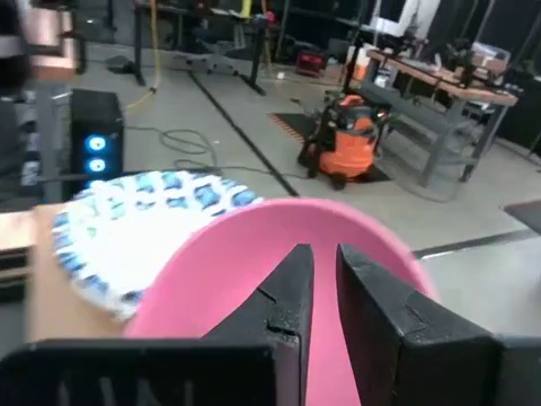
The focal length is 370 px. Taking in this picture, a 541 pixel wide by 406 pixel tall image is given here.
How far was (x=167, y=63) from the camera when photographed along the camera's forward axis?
15.294ft

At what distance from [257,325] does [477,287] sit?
2.353 metres

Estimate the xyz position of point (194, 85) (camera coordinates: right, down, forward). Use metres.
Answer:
(-0.874, -1.368, 4.325)

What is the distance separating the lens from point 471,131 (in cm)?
319.1

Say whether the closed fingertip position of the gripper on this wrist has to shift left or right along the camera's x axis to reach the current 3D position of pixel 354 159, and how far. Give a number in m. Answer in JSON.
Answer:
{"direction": "right", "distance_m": 0.614}

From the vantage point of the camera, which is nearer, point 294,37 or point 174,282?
point 174,282

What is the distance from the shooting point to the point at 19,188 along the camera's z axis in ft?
5.472

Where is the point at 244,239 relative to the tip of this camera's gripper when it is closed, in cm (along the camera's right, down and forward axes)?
(-3.3, 0.2, 9.8)

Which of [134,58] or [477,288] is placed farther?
[134,58]

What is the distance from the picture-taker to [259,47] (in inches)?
178.64

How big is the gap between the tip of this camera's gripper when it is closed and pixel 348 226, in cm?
8.8

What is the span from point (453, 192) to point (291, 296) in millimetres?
3367

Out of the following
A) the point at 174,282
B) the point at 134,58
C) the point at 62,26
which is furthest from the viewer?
the point at 134,58

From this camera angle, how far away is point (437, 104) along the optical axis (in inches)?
126.64

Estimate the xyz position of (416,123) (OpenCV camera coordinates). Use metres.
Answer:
(1.413, -0.768, 3.447)

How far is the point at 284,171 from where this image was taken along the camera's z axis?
2836mm

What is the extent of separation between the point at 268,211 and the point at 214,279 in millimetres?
49

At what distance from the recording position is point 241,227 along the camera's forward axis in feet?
0.670

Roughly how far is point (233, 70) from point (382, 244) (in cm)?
508.3

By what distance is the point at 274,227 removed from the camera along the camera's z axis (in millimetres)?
204

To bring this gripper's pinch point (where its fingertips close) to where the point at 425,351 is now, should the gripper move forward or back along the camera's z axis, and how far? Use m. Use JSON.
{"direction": "back", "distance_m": 0.055}

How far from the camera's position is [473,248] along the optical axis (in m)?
2.355

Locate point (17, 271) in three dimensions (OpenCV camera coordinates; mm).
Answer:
(-330, 89, 501)

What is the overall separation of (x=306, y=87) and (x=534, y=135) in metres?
2.877

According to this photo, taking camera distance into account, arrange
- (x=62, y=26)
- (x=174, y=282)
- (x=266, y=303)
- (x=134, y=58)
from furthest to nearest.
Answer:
(x=134, y=58) > (x=62, y=26) > (x=174, y=282) > (x=266, y=303)

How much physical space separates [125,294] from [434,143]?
3303 mm

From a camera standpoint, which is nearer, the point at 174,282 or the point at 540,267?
the point at 174,282
